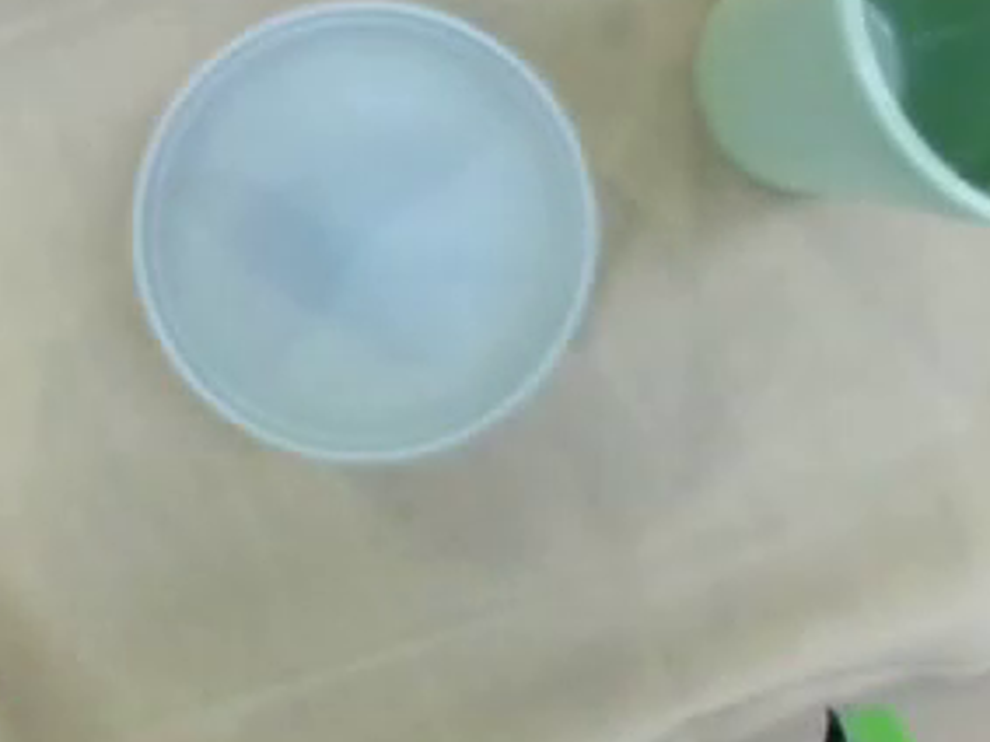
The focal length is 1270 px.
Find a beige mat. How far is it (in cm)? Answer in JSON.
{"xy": [624, 495], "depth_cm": 37.6}
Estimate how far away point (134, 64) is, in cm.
35.0
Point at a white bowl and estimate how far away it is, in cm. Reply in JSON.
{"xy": [365, 229], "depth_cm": 33.7}
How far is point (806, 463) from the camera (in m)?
0.378
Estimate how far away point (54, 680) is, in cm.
36.3
